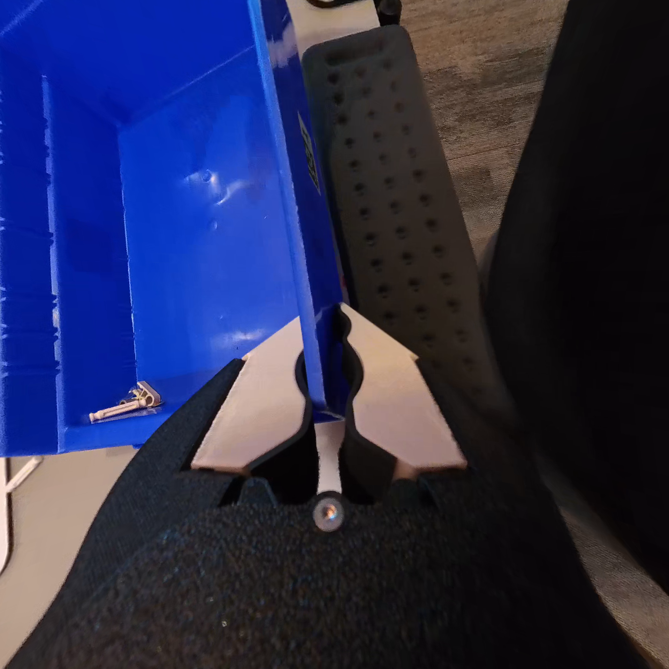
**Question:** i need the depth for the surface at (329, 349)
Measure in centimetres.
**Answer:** 11.1

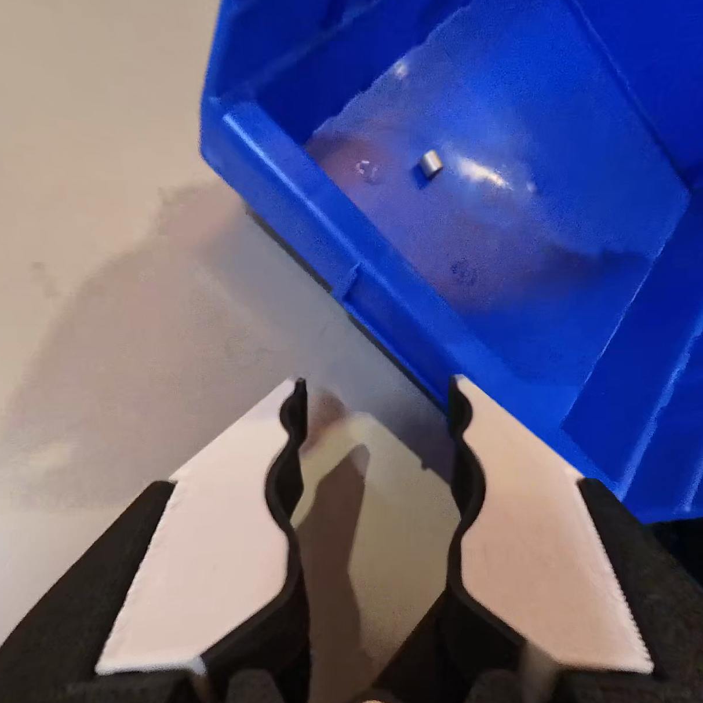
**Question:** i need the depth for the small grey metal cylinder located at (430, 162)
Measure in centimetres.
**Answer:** 23.7

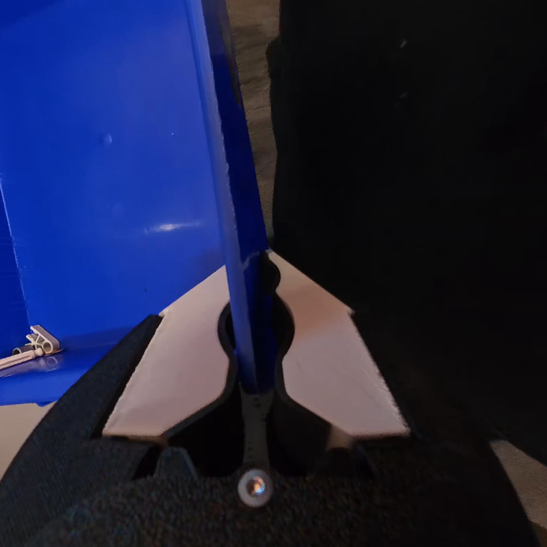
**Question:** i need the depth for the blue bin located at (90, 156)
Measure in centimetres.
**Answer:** 20.9

